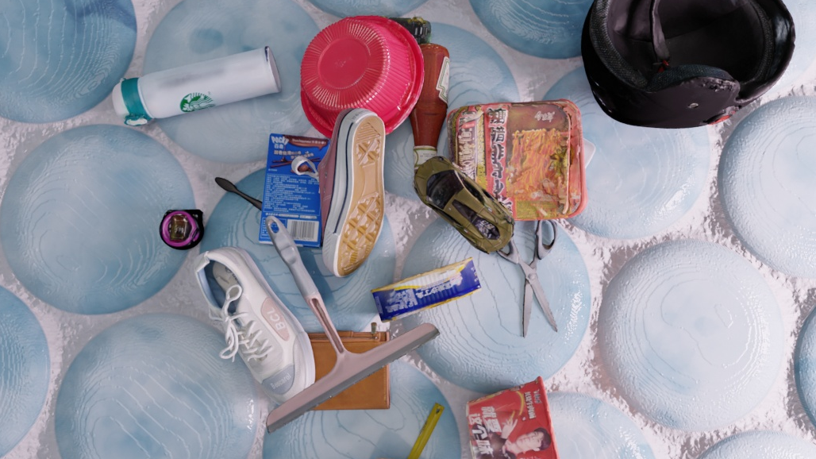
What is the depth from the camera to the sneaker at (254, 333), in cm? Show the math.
Opposite edges: (201, 256), (302, 390)
True span across the line of sight ≈ 22.4 cm
Apparent span = √((302 − 201)² + (390 − 256)²) = 168 px
Focal length ≈ 730 px
Distance = focal length × true span / apparent span = 730 × 22.4 / 168 = 97.3 cm
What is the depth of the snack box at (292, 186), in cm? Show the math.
Opposite edges: (307, 136), (299, 245)
True span across the line of sight ≈ 15.4 cm
Apparent span = √((307 − 299)² + (245 − 136)²) = 109 px
Distance = focal length × true span / apparent span = 730 × 15.4 / 109 = 103.1 cm
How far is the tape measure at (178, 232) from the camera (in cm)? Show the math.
Opposite edges: (158, 229), (204, 229)
True span across the line of sight ≈ 6.4 cm
Apparent span = 204 − 158 = 46 px
Distance = focal length × true span / apparent span = 730 × 6.4 / 46 = 101.6 cm
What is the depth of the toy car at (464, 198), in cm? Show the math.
Opposite edges: (417, 165), (509, 243)
True span across the line of sight ≈ 16.1 cm
Apparent span = √((509 − 417)² + (243 − 165)²) = 121 px
Distance = focal length × true span / apparent span = 730 × 16.1 / 121 = 97.1 cm
